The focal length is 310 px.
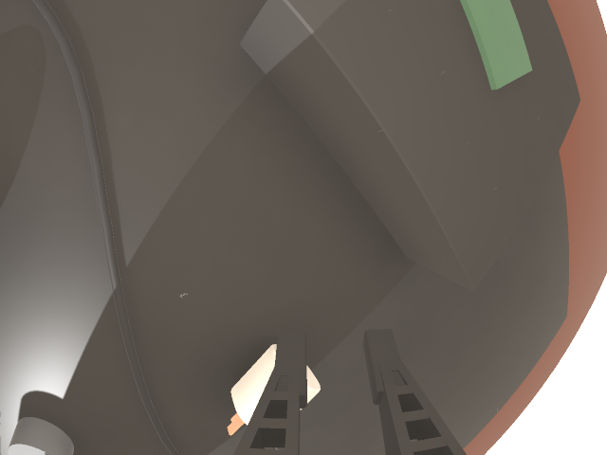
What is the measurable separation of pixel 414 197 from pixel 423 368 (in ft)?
0.623

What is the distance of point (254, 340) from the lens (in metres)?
0.168

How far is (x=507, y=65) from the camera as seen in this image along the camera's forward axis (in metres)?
0.114

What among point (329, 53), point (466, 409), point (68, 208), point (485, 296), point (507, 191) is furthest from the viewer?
point (466, 409)

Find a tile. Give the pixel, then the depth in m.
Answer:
(498, 40), 0.108 m

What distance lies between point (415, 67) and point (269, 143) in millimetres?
76

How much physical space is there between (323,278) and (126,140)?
0.126 metres

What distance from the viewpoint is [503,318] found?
0.279 meters

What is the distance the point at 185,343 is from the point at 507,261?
0.926 ft

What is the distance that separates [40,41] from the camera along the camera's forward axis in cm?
8.8

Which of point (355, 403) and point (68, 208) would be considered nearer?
point (68, 208)

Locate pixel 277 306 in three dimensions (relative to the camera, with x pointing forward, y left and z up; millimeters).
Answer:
(168, 14, -44)

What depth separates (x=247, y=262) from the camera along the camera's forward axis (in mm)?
155

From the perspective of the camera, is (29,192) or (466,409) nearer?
(29,192)

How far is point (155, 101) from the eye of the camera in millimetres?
120

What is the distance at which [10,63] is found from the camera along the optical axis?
84 mm

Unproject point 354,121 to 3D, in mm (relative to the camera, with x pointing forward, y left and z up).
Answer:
(111, -19, 40)

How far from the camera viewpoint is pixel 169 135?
12.6 cm

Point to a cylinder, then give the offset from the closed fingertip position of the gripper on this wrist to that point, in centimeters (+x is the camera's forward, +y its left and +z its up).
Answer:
[39,439], offset (-0.2, 17.7, -9.0)
